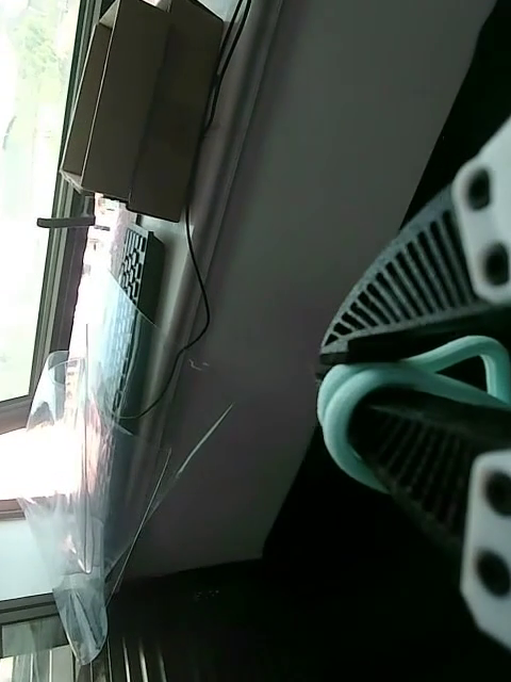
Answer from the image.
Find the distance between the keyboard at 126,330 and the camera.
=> The z-distance from the camera to the keyboard at 126,330 is 49.5 cm.
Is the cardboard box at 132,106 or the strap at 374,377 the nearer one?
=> In this photo, of the cardboard box at 132,106 and the strap at 374,377, the one closer to the camera is the strap.
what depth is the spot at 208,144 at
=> From the lens, the spot at 208,144 is about 41.7 cm away.
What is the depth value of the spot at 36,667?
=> Judging by eye, the spot at 36,667 is 55.4 cm from the camera.
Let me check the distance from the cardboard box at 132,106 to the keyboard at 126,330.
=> The actual distance between the cardboard box at 132,106 and the keyboard at 126,330 is close to 21.0 cm.
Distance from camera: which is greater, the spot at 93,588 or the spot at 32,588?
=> Of the pair the spot at 93,588 and the spot at 32,588, the one farther out is the spot at 32,588.
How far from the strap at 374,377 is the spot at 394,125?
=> distance from the spot at 394,125 to the strap at 374,377 is roughly 43.5 cm
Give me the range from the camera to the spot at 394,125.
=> The distance between the lens and the spot at 394,125 is 48.0 cm.
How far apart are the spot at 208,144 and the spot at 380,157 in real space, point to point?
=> The vector from the spot at 208,144 to the spot at 380,157 has a length of 18.4 cm.
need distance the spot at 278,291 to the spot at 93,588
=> Taking depth into account, the spot at 278,291 and the spot at 93,588 are 37.9 cm apart.
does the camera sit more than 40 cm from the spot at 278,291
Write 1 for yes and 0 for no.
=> 1
